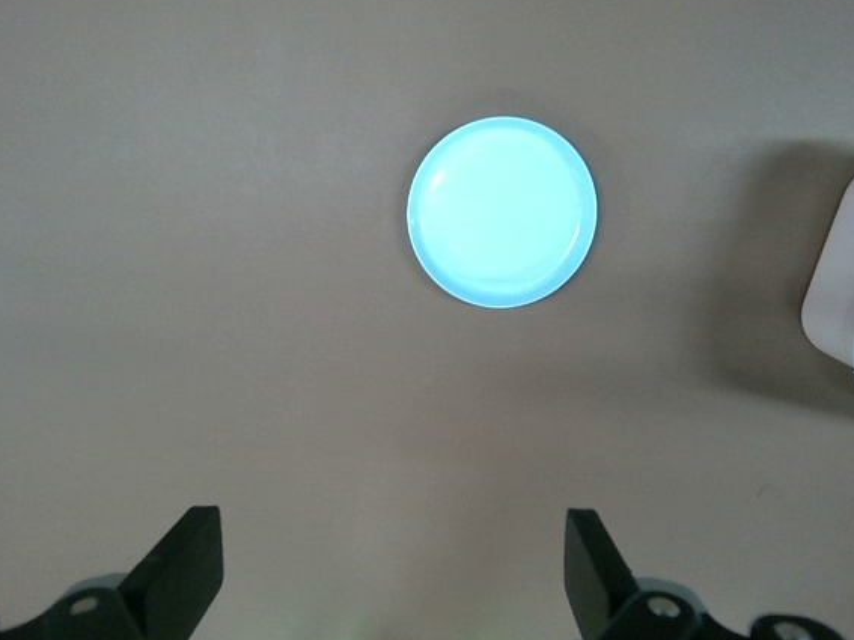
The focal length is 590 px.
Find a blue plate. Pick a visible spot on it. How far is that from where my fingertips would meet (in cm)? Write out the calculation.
Where the fingertips would meet: pixel (392, 541), depth ~ 16.4 cm
Blue plate: pixel (503, 210), depth ~ 58.8 cm
Forward = object depth - fingertip depth = 58.8 - 16.4 = 42.4 cm
Right of the fingertips ~ 8.5 cm
Down from the fingertips ~ -17.4 cm
Total distance = sqrt(forward**2 + right**2 + down**2) = sqrt(42.4**2 + 8.5**2 + (-17.4)**2) = 46.6 cm
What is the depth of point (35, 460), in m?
0.690
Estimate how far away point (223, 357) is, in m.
0.647
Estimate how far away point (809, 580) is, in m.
0.646
